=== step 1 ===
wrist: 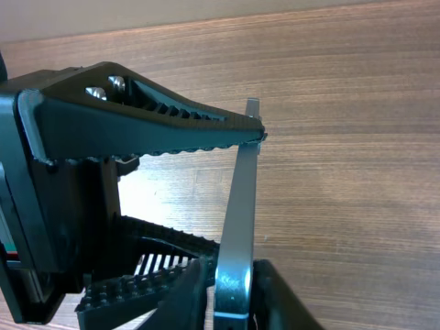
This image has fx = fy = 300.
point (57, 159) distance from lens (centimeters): 9.7
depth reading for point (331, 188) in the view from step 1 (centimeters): 38.4
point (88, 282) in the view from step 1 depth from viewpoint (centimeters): 14.3
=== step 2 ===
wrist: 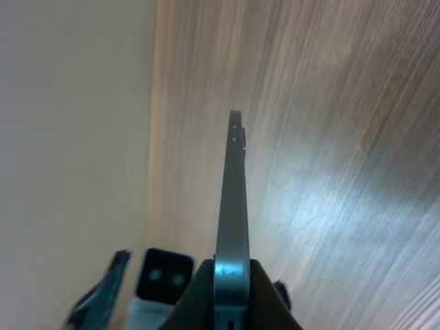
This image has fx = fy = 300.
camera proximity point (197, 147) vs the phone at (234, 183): phone at (234, 183)
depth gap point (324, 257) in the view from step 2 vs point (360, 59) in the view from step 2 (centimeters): 10.0
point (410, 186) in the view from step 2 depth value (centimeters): 30.3
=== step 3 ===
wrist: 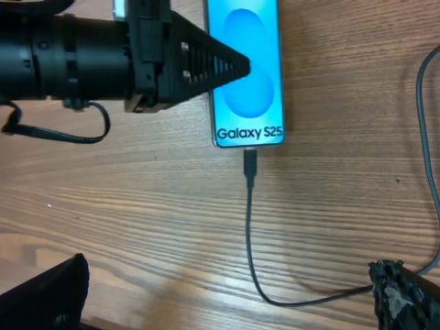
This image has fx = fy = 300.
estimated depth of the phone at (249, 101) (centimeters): 26.2
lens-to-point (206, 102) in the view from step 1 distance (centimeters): 47.5
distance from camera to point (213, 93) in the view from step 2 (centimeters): 45.5
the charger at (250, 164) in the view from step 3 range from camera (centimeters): 30.6
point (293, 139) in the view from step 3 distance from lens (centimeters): 28.6
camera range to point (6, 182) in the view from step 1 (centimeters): 10.0
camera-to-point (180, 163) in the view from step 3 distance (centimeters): 35.3
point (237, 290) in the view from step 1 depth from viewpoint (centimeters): 7.3
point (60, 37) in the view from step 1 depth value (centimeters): 60.9
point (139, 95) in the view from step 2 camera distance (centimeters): 54.8
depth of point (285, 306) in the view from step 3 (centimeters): 31.7
